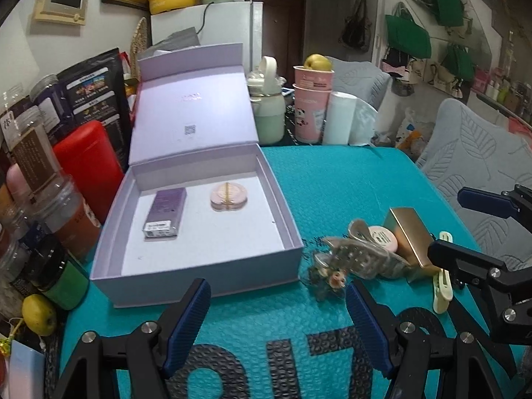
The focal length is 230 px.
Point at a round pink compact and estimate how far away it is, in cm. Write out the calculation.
Location: (229, 196)
Edge pixels: (210, 196), (247, 194)
Size in pixels = sqrt((247 - 210)^2 + (196 - 194)^2) = 37 px
True size: about 5.4 cm
Distance = focal length * true size / size in pixels = 230 * 5.4 / 37 = 33.6 cm
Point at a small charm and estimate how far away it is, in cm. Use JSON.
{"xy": [332, 279], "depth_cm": 21.3}
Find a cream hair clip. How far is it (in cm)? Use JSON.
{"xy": [441, 288], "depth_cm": 20.2}
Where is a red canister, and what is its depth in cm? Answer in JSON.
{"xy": [89, 168], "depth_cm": 23.5}
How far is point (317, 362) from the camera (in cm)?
17.9
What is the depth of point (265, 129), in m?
0.441
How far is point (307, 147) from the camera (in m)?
0.441
